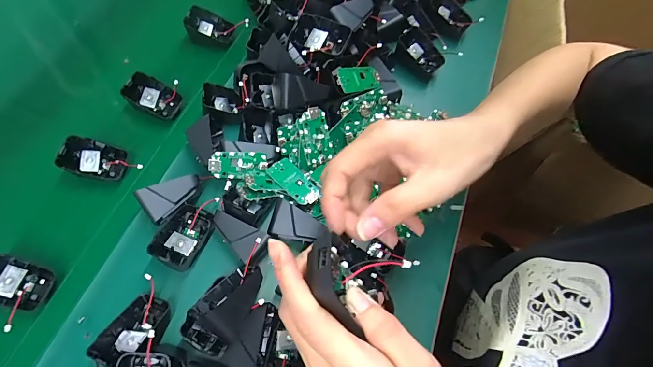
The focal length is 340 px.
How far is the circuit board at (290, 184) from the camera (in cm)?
38.0
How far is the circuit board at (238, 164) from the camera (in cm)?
38.3
